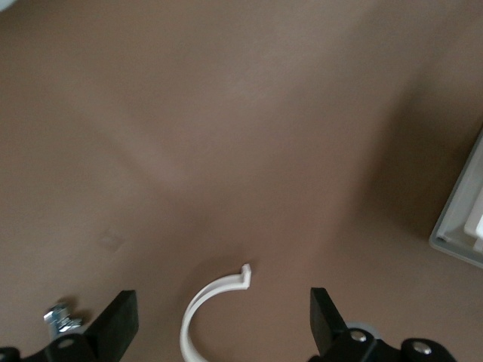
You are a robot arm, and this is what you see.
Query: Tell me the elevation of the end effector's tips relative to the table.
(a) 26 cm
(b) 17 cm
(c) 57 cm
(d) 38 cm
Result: (a) 26 cm
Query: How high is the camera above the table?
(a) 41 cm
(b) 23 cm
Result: (a) 41 cm
